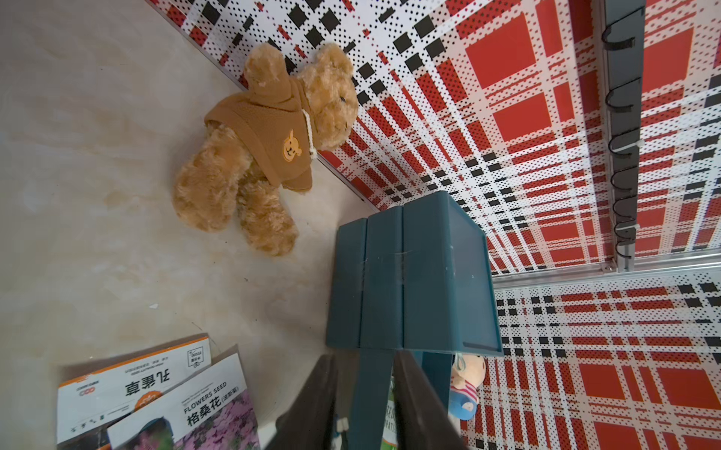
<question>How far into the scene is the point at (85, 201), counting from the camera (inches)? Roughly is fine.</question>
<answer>10 inches</answer>
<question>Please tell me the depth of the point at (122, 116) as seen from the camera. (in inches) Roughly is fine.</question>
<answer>11 inches</answer>
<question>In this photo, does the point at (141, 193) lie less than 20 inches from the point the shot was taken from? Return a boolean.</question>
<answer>true</answer>
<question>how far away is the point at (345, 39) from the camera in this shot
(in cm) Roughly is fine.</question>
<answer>37 centimeters</answer>
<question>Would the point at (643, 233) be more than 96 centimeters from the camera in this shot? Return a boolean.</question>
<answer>false</answer>
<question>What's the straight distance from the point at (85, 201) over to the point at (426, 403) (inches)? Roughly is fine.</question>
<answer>13 inches</answer>
